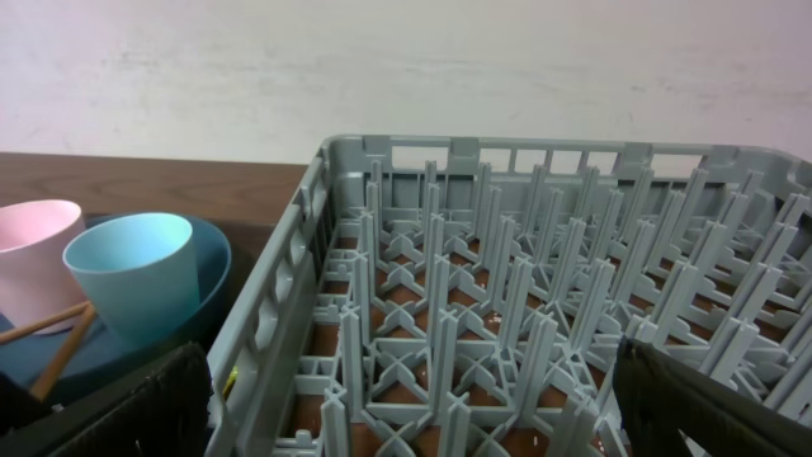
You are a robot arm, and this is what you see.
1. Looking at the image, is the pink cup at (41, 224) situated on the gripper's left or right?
left
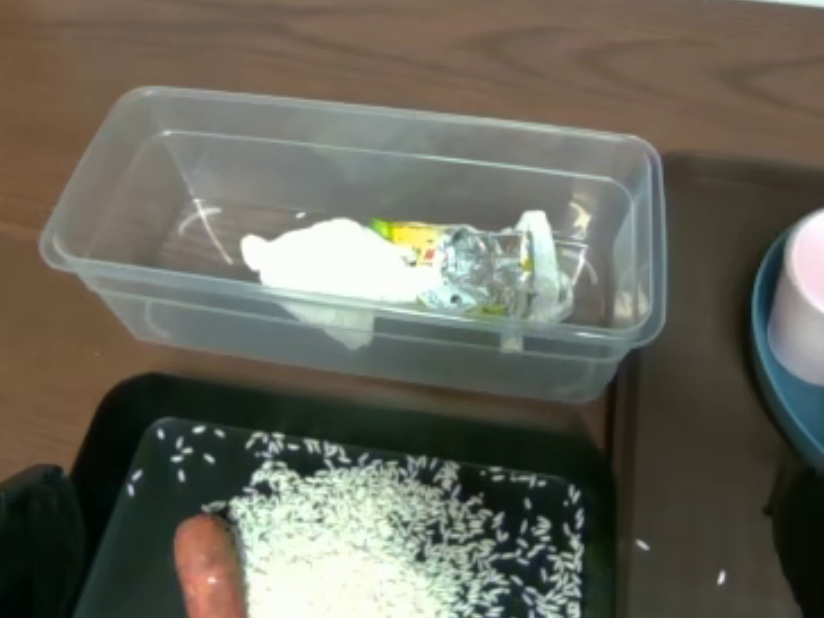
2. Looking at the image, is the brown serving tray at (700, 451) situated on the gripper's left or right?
right
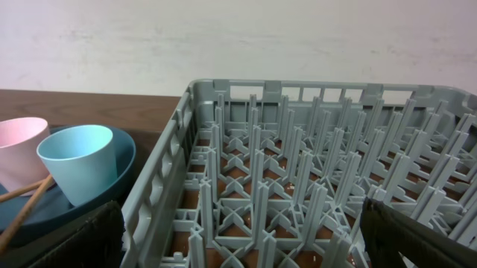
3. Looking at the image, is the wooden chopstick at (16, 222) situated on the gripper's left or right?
left
